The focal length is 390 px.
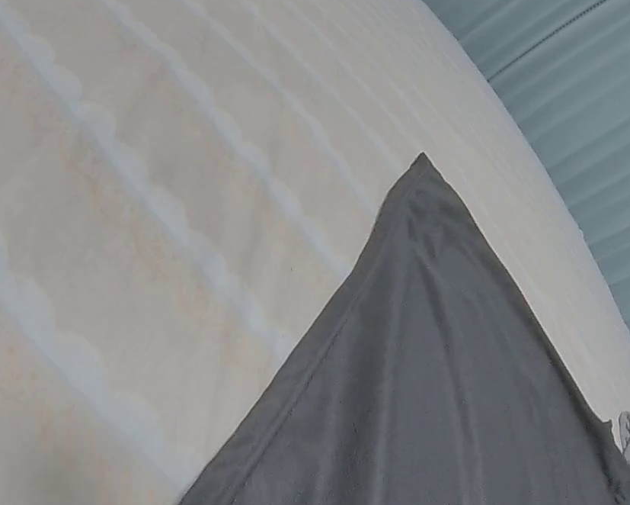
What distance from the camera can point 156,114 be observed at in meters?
0.21

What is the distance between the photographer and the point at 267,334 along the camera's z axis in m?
0.18

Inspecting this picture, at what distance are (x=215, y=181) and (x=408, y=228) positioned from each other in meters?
0.16

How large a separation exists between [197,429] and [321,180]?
0.18 meters

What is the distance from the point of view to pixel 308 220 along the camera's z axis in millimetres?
245

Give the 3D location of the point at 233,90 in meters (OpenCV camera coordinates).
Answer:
(-0.053, -0.109, 0.262)

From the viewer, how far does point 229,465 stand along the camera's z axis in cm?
13.8

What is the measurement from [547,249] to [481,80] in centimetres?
68.5

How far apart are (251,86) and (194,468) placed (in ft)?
0.81

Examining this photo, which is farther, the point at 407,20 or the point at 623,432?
the point at 407,20

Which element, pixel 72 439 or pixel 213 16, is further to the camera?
pixel 213 16

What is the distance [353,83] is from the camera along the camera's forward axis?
39.7 cm

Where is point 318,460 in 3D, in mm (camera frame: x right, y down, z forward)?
(1, 92, 159)

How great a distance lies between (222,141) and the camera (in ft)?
0.75

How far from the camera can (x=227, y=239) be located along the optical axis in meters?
0.20

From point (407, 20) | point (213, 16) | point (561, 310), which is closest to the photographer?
point (213, 16)

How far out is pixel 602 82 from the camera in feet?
4.03

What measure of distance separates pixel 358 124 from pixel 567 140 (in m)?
1.41

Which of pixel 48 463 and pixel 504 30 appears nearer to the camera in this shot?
pixel 48 463

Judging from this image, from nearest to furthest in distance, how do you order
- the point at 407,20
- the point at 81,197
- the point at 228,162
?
1. the point at 81,197
2. the point at 228,162
3. the point at 407,20

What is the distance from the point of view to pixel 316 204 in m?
0.26

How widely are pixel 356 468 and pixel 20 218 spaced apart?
0.588ft

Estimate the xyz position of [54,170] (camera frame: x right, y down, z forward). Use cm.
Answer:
(-11.1, -4.0, 15.5)
